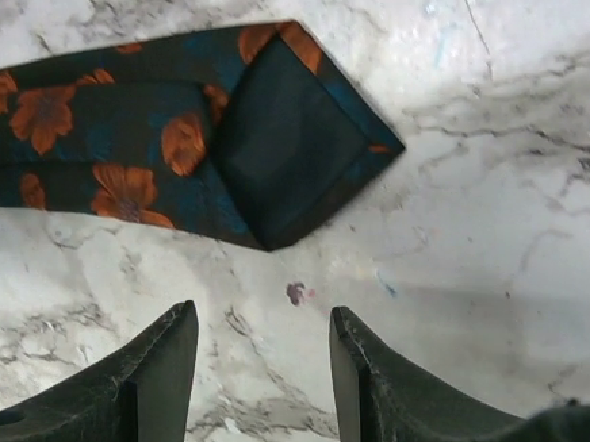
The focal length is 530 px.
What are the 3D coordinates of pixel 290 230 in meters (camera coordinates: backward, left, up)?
(-0.185, 0.002, -0.003)

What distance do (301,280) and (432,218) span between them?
0.055 m

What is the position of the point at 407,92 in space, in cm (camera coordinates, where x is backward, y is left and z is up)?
(-16.2, -3.4, 3.8)

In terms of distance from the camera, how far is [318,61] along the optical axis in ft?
0.552

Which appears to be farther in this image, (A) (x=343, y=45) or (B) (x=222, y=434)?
(B) (x=222, y=434)

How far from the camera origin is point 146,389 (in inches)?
3.75

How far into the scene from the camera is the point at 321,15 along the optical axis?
171 mm

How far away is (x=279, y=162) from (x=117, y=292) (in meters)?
0.119

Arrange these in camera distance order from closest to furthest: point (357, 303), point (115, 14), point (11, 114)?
point (357, 303) < point (115, 14) < point (11, 114)

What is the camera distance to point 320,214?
0.180 m

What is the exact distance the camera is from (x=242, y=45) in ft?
0.582

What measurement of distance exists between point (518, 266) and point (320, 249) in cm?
6.5

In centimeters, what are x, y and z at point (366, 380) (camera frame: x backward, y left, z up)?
(-9.1, -1.2, -2.8)

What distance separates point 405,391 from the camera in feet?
0.278

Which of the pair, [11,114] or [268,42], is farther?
[11,114]

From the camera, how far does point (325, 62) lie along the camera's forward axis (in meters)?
0.168

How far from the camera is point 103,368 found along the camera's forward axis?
97mm

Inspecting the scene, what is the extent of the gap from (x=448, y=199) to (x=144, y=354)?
3.99 inches

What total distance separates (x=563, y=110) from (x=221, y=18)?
0.116m

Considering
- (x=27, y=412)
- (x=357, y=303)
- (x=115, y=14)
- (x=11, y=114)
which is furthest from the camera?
(x=11, y=114)

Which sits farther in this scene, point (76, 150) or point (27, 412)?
point (76, 150)

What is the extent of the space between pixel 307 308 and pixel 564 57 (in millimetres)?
114

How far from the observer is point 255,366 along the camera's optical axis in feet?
0.704
